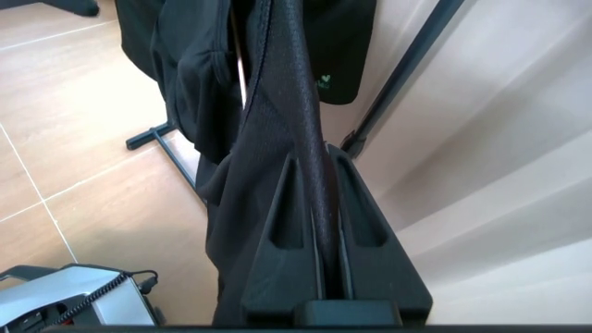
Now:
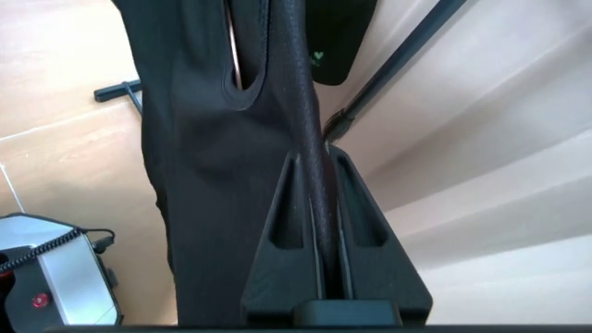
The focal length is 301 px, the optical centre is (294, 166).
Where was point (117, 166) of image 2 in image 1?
[154, 207]
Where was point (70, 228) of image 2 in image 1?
[117, 273]
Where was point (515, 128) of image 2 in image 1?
[539, 119]
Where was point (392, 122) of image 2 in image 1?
[410, 130]
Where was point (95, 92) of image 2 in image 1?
[127, 141]
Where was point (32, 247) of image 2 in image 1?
[86, 295]
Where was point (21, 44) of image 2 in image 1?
[61, 109]
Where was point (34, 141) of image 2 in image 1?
[79, 194]
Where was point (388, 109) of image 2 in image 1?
[404, 118]
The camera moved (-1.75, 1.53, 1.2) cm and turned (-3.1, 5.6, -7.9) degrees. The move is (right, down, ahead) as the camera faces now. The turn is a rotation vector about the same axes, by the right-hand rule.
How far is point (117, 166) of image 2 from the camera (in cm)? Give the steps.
Same point in image 1: (154, 207)
Lens distortion: small
Without the rotation = (154, 207) rotated by (3.1, -5.6, 7.9) degrees = (114, 170)
Disparity in y = 170 − 166 = 4 px, too small to triangulate
Depth by eye ≈ 109.7 cm
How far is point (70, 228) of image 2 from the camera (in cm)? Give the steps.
Same point in image 1: (117, 273)
Lens distortion: small
Without the rotation = (117, 273) rotated by (3.1, -5.6, 7.9) degrees = (65, 233)
Disparity in x = 65 − 70 = -5 px, too small to triangulate
Depth by eye ≈ 75.3 cm
